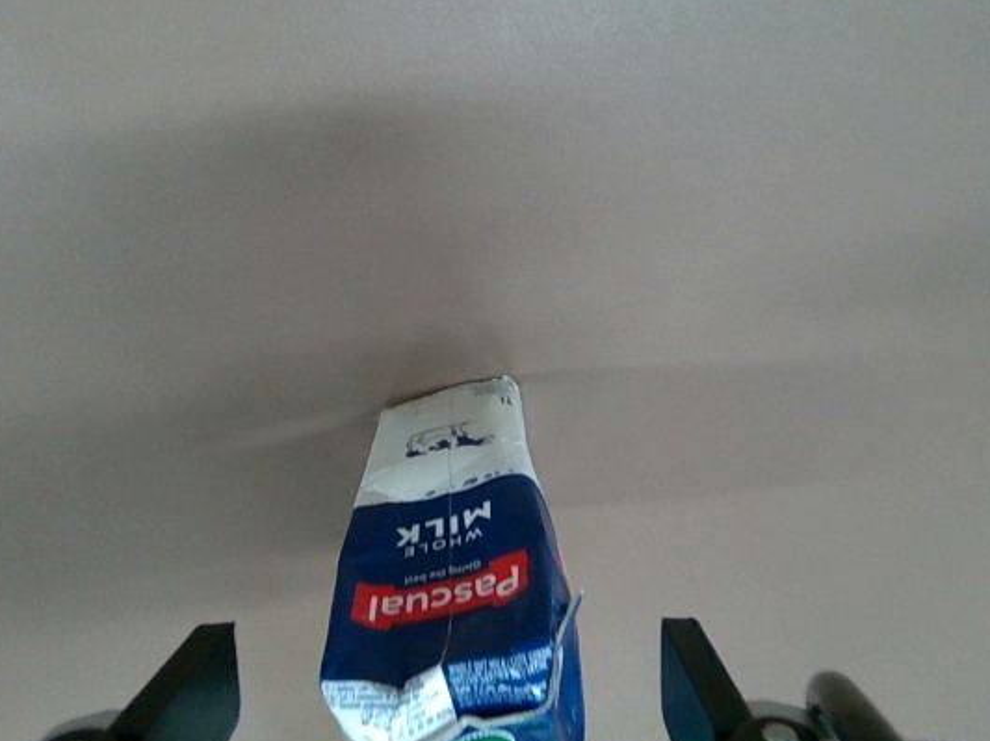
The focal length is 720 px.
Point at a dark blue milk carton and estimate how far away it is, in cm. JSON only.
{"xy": [452, 682], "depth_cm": 19.3}
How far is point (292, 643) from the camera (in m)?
0.442
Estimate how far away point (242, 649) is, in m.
0.442
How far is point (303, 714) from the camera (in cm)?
46.8
